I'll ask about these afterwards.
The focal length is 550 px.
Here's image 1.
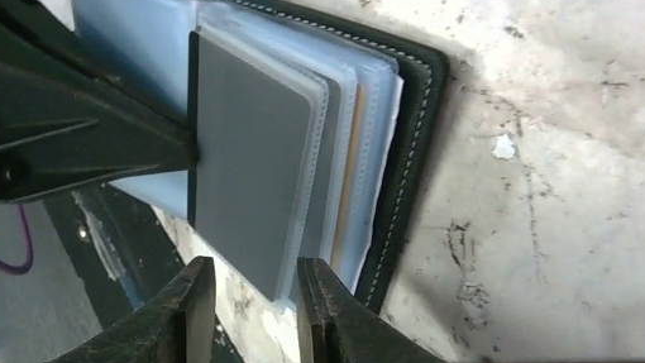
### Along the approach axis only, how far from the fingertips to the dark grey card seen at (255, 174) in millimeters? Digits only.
39

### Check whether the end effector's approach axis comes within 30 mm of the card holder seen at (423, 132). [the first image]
no

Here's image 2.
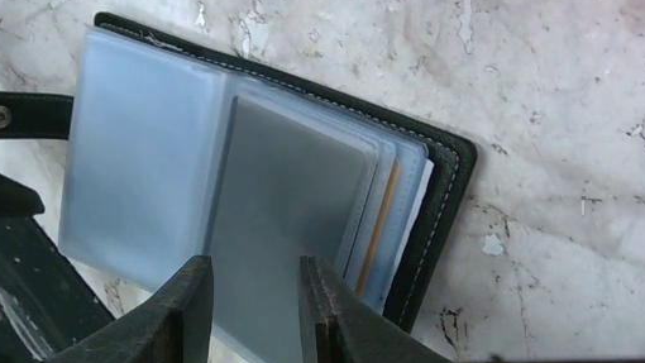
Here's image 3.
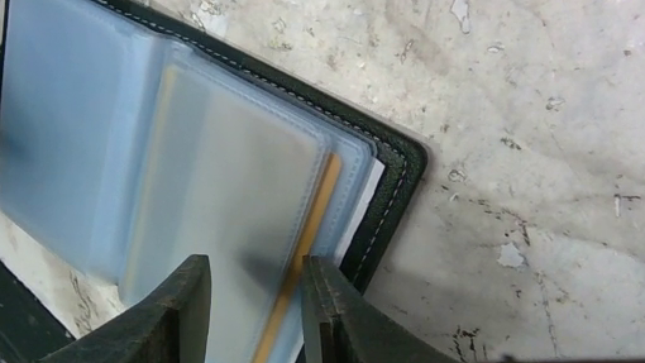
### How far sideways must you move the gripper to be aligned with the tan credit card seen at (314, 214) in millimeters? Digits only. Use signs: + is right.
15

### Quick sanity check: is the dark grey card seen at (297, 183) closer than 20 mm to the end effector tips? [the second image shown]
no

